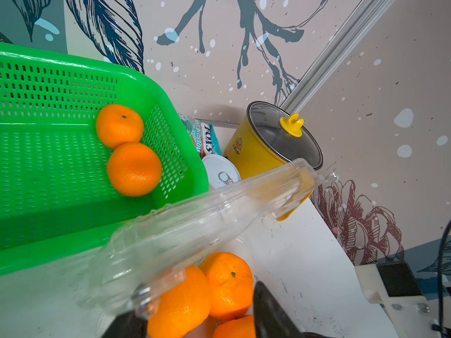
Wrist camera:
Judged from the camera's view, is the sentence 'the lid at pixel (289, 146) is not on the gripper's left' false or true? true
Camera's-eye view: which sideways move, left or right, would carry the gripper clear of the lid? left
